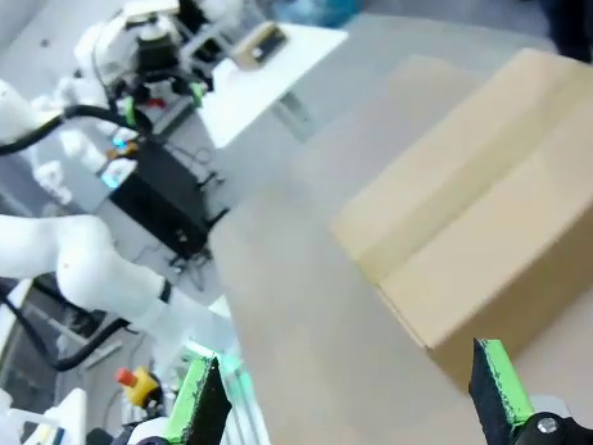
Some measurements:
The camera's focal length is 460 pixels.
depth to pixel [362, 83] ... 298.1 cm.
pixel [248, 416] / pixel [155, 14] distance ... 67.8 cm.
distance from camera to pixel [422, 187] ... 48.9 cm.
pixel [99, 287] distance to camera ... 71.2 cm.
straight-line distance pixel [428, 154] to pixel [99, 287] ... 54.1 cm.
depth to pixel [155, 14] ... 64.8 cm.
camera proximity pixel [523, 232] vs pixel [428, 154] ... Pixel [523, 232].
